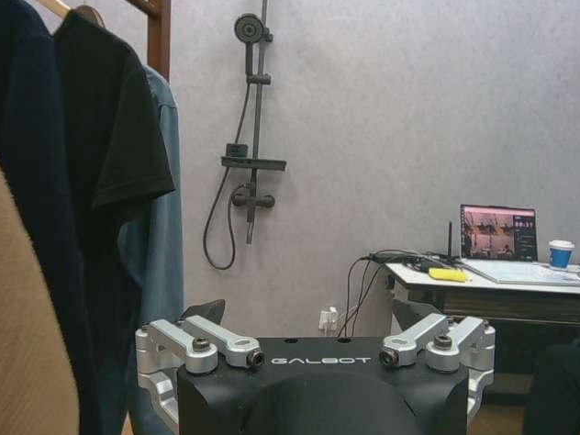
Give the depth of point (250, 44) relative to the camera. (in m) 1.45 metres.
Tell me the distance from the camera to point (300, 212). (in m) 1.67 metres.
Tell me how far it is between point (346, 117) and point (371, 151). (in m) 0.19 metres.
Is point (456, 279) nearer the camera than point (371, 151) is? Yes.
At what distance from the camera does point (457, 152) appear in m? 1.65 metres.
